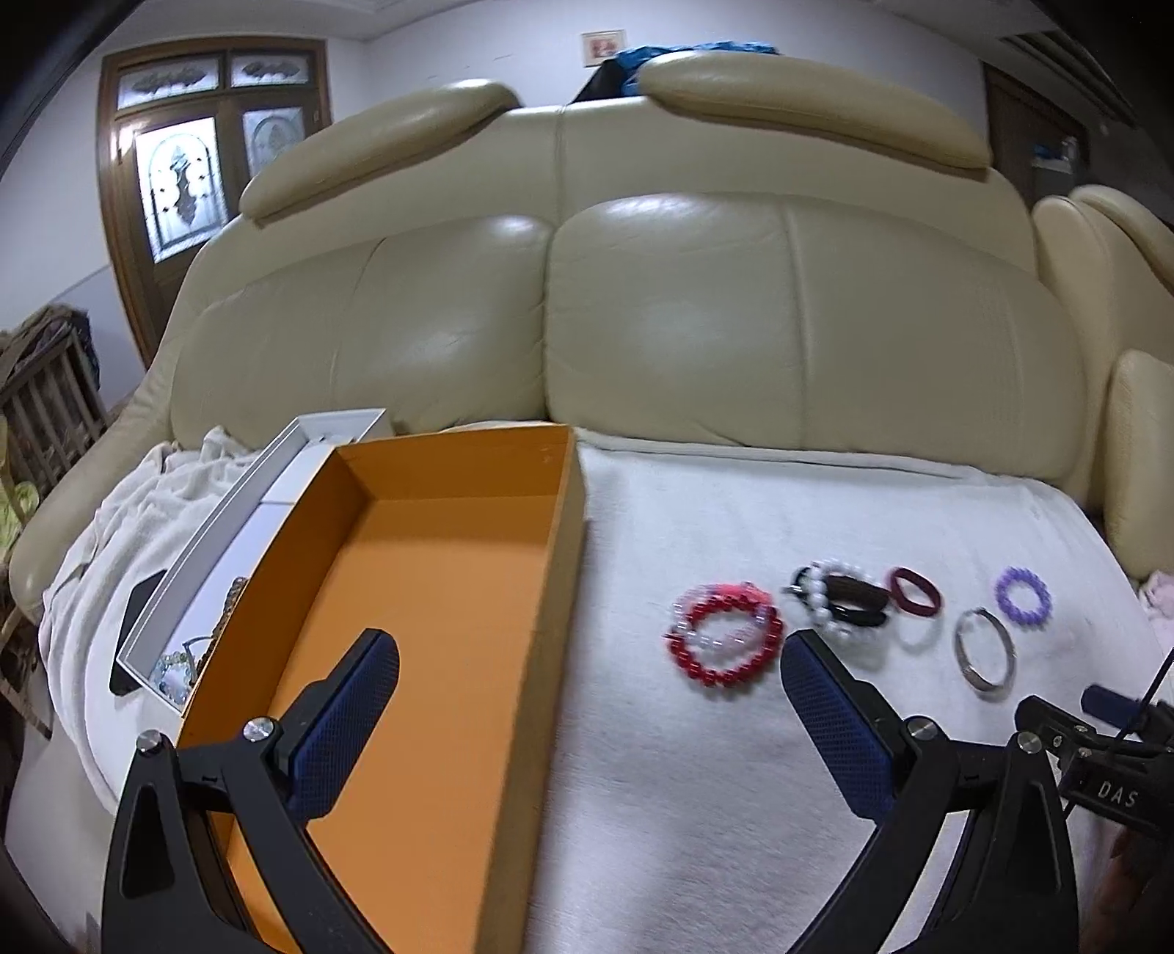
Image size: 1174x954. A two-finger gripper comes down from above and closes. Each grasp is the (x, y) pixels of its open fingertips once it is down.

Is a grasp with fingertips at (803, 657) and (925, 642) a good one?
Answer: No

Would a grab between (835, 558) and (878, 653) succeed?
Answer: Yes

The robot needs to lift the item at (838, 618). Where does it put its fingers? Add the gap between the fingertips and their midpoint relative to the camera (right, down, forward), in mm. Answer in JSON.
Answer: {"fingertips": [[825, 551], [892, 657]], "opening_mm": 89, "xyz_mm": [167, 60, 235]}

